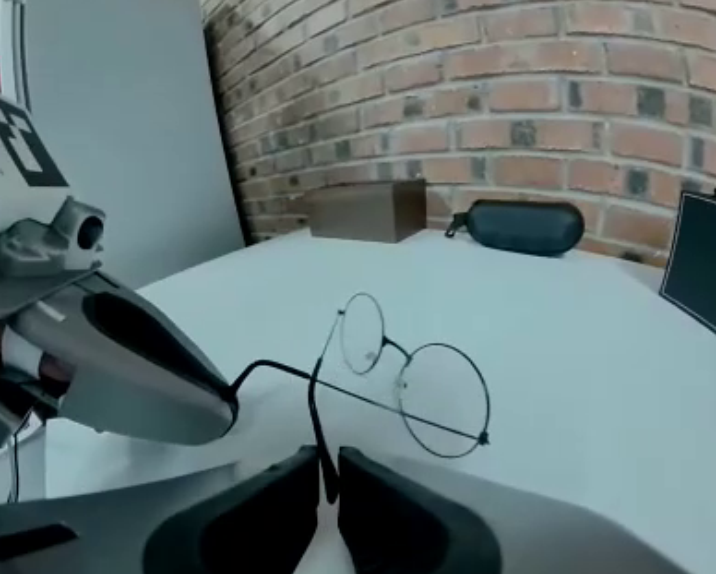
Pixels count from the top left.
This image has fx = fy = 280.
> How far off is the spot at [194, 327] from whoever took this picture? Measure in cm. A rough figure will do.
~28 centimetres
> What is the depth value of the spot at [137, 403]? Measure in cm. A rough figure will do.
~8 centimetres
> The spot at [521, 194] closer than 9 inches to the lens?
no
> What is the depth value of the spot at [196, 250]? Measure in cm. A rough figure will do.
~72 centimetres
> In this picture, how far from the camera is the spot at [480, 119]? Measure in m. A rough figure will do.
~0.41 metres
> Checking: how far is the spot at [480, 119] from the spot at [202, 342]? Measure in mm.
~514 millimetres
